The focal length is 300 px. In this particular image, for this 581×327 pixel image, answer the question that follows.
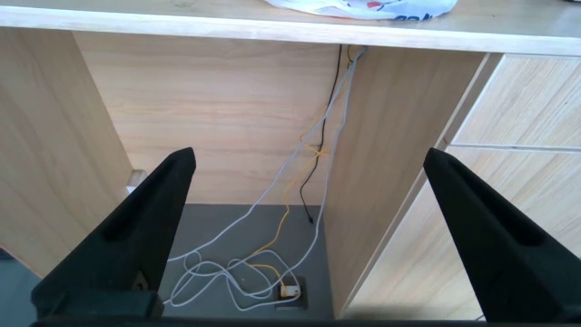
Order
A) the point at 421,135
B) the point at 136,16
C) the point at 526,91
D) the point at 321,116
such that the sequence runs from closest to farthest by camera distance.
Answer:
the point at 136,16, the point at 526,91, the point at 421,135, the point at 321,116

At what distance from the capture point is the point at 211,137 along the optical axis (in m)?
1.000

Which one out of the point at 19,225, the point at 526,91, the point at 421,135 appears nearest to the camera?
the point at 526,91

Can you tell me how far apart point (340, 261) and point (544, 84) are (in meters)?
0.708

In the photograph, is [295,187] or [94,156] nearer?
[94,156]

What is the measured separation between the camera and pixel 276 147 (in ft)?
3.388

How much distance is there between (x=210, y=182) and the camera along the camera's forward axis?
1.155 meters

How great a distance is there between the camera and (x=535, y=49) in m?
0.303

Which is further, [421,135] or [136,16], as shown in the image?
[421,135]

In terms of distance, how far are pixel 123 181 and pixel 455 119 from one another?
992 millimetres

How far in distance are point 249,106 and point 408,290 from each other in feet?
2.154

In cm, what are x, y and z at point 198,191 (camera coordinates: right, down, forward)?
(-35.4, 8.6, 119.6)

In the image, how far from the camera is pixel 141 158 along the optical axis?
3.485 ft

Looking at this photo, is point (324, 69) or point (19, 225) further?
point (324, 69)

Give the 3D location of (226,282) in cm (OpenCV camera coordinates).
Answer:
(-21.5, 38.8, 105.4)

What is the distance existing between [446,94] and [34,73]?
2.615ft

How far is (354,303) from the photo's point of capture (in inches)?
32.19

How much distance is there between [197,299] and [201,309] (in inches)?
1.42

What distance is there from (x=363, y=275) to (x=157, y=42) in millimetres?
771

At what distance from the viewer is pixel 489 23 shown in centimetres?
31.3

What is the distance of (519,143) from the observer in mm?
395

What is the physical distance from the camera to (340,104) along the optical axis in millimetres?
896

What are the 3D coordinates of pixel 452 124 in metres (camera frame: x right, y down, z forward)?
(0.211, -0.057, 0.393)
